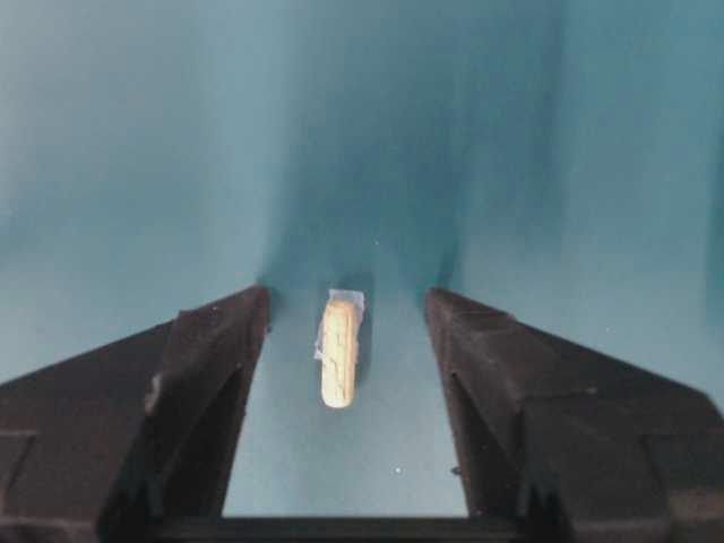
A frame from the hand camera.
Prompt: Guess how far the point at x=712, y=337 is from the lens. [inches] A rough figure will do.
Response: 7 inches.

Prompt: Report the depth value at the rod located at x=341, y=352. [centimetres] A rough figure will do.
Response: 18 centimetres.

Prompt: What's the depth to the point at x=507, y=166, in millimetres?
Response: 179 millimetres.

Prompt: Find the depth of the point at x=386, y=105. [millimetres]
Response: 175 millimetres.

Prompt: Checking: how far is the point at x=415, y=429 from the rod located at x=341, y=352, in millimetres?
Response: 33 millimetres.

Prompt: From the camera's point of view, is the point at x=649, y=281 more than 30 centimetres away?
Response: Nope.

